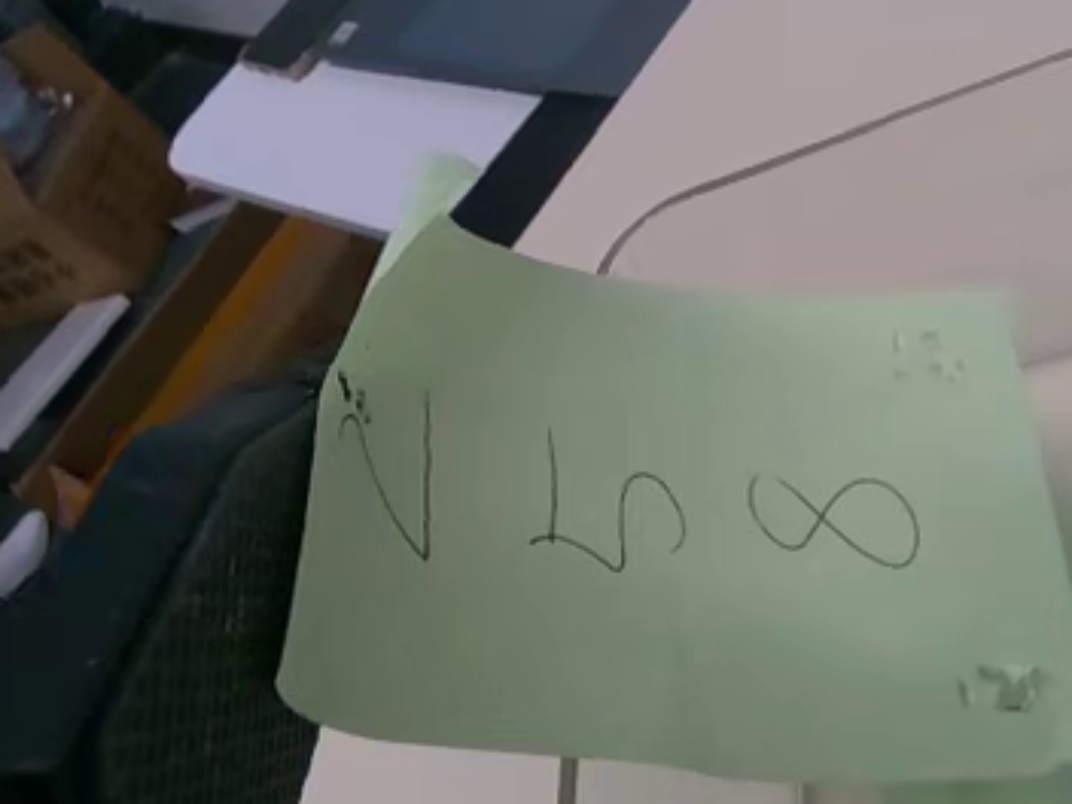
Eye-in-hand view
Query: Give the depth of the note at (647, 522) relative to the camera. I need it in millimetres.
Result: 92 mm
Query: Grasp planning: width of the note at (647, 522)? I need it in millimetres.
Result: 57 mm
